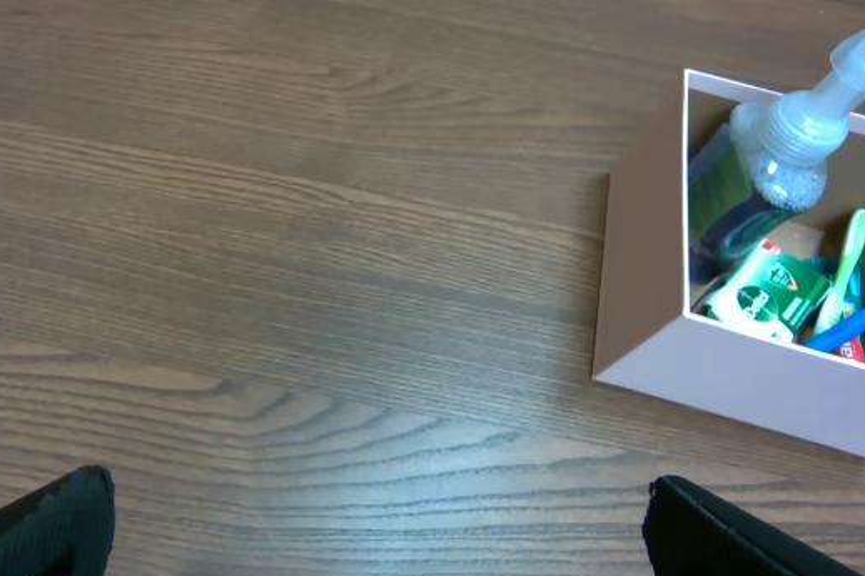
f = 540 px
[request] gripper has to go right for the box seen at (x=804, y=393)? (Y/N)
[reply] Y.
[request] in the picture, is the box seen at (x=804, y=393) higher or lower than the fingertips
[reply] Higher.
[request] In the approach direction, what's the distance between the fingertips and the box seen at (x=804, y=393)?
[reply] 17 cm.
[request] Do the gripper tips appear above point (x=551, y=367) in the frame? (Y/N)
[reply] N.
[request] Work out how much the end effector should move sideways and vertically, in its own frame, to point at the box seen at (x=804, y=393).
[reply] Right: 23 cm; down: 10 cm.
